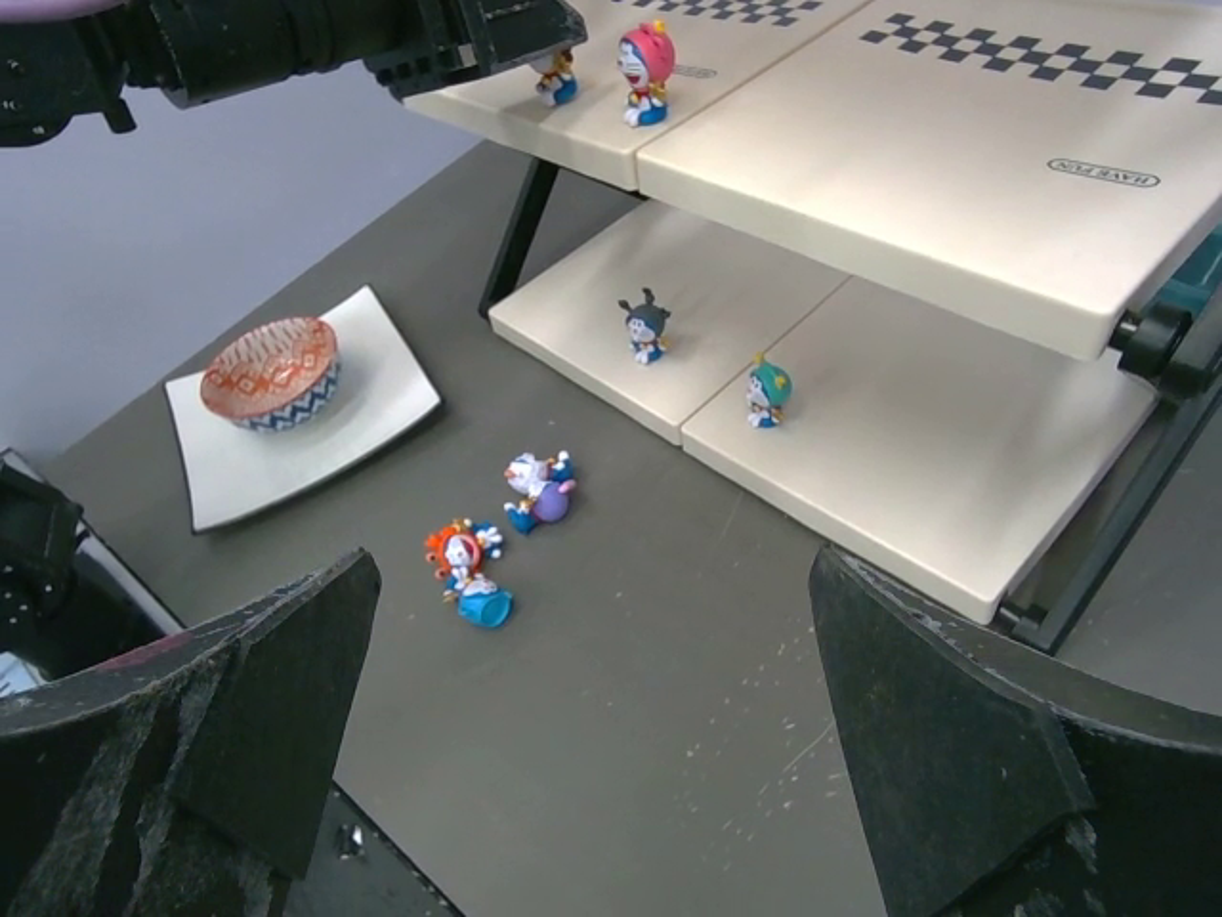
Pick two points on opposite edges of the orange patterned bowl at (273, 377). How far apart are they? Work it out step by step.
Actual size ≈ 11.4 cm
Edge pixels: (209, 410), (337, 346)
Size in the image = √((337 - 209)² + (410 - 346)²) = 143 px
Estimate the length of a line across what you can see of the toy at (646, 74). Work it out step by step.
Actual size ≈ 2.4 cm
Edge pixels: (623, 74), (671, 74)
Size in the image = 671 - 623 = 48 px
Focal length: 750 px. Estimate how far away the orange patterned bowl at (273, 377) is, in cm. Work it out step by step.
Distance from the camera = focal length × actual size / size in the image = 750 × 11.4 / 143 = 59.8 cm
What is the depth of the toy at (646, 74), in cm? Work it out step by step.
Distance from the camera = focal length × actual size / size in the image = 750 × 2.4 / 48 = 37.5 cm
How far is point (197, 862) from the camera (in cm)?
8.4
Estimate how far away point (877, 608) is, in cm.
11.4
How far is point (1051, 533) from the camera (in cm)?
42.1
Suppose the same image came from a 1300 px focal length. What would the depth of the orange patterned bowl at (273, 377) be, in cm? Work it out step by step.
Distance from the camera = focal length × actual size / size in the image = 1300 × 11.4 / 143 = 103.6 cm
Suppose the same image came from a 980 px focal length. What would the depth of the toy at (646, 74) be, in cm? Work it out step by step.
Distance from the camera = focal length × actual size / size in the image = 980 × 2.4 / 48 = 49.0 cm
